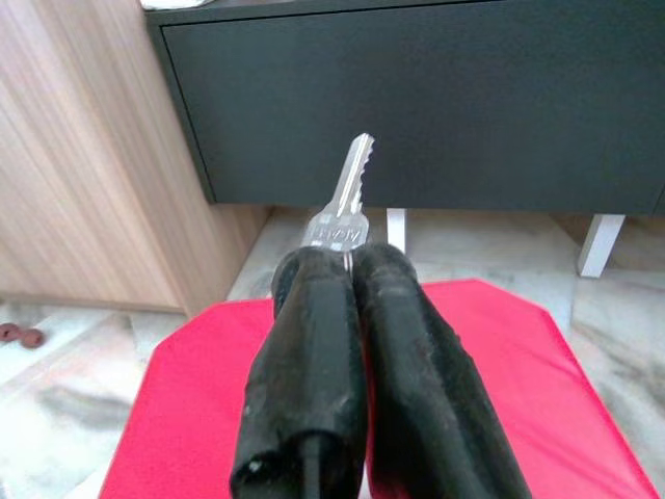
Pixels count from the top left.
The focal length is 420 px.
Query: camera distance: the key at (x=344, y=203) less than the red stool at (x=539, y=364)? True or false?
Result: True.
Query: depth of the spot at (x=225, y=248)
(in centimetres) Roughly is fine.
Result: Approximately 89 cm.
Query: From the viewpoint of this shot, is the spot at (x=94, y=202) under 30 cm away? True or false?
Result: False.
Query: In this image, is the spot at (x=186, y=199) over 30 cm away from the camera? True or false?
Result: True.
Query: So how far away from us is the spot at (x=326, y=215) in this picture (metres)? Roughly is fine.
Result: It's roughly 0.12 m from the lens.
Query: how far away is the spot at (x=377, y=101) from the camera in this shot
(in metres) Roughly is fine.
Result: It's about 0.62 m away.
